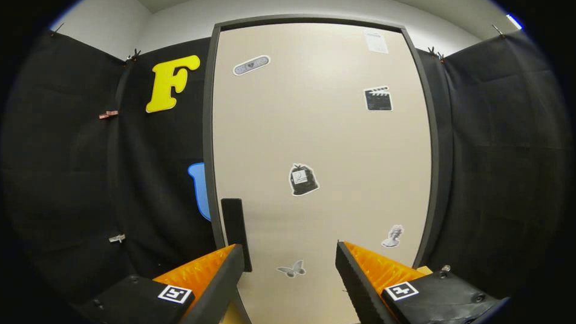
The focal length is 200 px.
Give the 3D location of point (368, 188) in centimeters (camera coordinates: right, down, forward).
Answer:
(11.7, 4.3, 27.0)

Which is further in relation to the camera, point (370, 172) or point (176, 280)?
point (370, 172)

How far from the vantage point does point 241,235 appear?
0.284 metres

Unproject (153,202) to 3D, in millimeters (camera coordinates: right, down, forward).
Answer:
(-589, 200, 707)

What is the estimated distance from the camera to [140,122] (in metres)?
0.721

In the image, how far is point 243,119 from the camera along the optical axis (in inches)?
11.03

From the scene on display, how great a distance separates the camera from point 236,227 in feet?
0.934

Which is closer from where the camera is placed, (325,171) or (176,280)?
(176,280)

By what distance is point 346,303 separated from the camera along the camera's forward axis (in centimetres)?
28.2

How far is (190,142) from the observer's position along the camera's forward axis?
730 mm

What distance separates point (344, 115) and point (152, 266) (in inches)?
43.18

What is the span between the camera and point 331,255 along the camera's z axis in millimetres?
278

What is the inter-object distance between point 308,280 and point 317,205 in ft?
0.527

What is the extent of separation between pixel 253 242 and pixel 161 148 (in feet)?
2.269

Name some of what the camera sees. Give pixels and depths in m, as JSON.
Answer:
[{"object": "dark vertical handle", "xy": [234, 229], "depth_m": 0.285}, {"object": "shoe cabinet", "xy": [320, 138], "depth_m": 0.273}]

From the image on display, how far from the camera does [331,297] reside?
0.928ft

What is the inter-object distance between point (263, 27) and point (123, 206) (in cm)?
98.3
